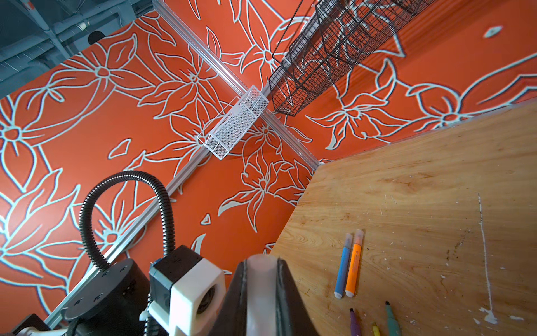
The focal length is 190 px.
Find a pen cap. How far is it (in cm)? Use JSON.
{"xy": [358, 236], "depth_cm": 42.5}
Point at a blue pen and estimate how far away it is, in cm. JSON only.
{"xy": [345, 256], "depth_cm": 41.7}
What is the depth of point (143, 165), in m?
0.648
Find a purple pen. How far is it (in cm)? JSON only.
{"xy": [353, 321], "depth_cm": 32.0}
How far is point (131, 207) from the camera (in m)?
0.612
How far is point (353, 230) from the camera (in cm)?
46.2
